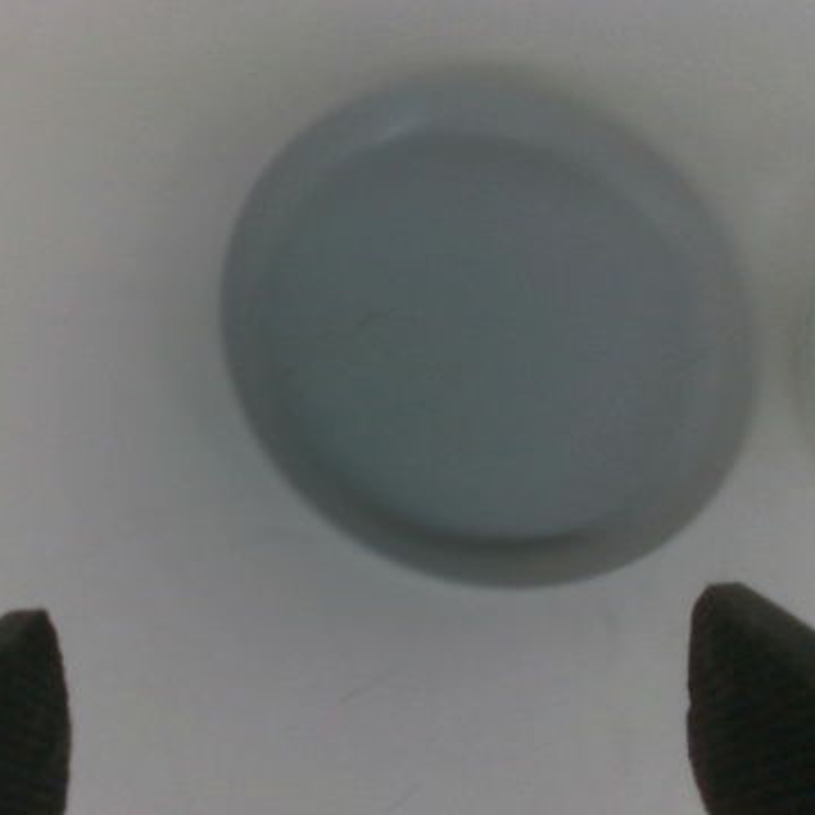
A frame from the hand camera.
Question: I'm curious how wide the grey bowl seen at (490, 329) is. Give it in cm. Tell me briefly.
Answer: Side to side, the width of the grey bowl seen at (490, 329) is about 18 cm.

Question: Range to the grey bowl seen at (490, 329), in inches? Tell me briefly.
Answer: In this image, the depth of the grey bowl seen at (490, 329) is roughly 14 in.

